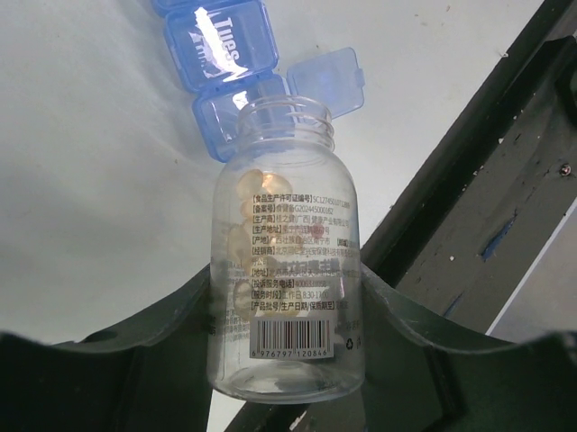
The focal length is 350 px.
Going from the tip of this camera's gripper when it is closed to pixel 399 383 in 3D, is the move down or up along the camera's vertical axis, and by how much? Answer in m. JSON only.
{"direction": "down", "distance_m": 0.020}

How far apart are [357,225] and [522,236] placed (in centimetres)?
23.2

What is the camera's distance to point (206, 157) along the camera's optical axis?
162mm

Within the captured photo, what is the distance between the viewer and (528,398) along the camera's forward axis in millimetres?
43

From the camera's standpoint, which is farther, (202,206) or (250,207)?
(202,206)

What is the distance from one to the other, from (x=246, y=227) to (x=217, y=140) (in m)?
0.055

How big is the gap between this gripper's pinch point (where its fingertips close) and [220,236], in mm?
40

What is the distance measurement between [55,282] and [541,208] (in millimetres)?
340

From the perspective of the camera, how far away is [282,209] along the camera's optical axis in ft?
0.358

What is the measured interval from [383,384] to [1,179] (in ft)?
0.491

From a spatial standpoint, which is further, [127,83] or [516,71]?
[516,71]

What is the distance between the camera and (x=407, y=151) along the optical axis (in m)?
0.216

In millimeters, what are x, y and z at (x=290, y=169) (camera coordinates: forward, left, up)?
(113, 0, 16)

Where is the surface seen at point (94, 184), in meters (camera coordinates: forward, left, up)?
(0.144, 0.081, 0.014)

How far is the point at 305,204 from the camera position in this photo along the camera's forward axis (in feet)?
0.361

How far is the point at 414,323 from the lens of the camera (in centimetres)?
8.3

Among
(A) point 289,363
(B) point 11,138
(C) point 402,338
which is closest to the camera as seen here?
(C) point 402,338

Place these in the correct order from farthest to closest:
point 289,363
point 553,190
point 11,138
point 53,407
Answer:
1. point 553,190
2. point 11,138
3. point 289,363
4. point 53,407

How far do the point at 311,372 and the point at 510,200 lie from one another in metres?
0.243

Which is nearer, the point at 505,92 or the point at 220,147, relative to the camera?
the point at 220,147

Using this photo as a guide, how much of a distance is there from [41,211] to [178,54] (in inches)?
3.24

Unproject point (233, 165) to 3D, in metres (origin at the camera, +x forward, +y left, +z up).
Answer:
(0.122, 0.020, 0.019)

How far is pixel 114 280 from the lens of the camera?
156 millimetres

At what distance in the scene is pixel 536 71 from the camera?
0.258 metres

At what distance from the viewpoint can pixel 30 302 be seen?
0.470 feet

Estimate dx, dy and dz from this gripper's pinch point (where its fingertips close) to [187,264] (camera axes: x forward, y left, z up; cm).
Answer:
(2.0, 4.9, -0.4)

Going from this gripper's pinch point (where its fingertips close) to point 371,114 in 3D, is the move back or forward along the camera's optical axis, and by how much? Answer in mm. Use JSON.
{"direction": "forward", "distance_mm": 48}
